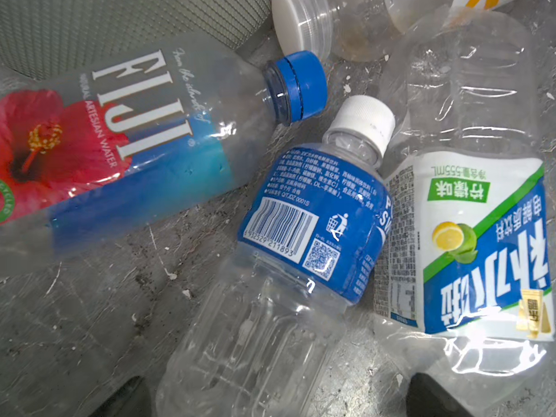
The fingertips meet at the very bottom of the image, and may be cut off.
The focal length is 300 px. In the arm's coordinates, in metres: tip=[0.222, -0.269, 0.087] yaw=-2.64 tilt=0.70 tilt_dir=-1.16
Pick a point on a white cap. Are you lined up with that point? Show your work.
White cap: pixel (366, 118)
Spot straight below the gripper: (276, 381)
Offset right in the image: about 0.044 m
Offset up in the image: about 0.108 m
Image right, in the arm's axes = (cos(yaw), sin(yaw)) = (cos(-2.64), sin(-2.64)) = (-0.877, -0.481)
Image up, in the arm's axes = (-sin(yaw), cos(yaw)) = (0.481, -0.877)
Move = offset right * image right + offset up * image up = 0.044 * (-0.877, -0.481) + 0.108 * (0.481, -0.877) = (0.013, -0.116) m
Goal = tip + move = (0.222, -0.269) + (0.013, -0.116) = (0.235, -0.385) m
Length of the move = sqrt(0.013^2 + (-0.116)^2) = 0.117 m
Lined up (within 0.02 m)? 0.117 >= 0.02, so no
